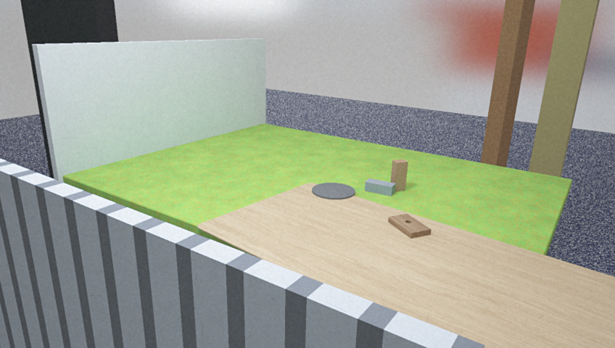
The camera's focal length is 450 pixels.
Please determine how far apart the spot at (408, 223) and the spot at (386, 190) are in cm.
17

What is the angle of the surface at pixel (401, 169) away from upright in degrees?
0

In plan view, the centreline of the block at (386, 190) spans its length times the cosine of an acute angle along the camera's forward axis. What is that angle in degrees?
62

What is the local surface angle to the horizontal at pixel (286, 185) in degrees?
1

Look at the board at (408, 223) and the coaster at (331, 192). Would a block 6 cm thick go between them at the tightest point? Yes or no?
yes

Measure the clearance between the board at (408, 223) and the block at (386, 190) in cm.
12

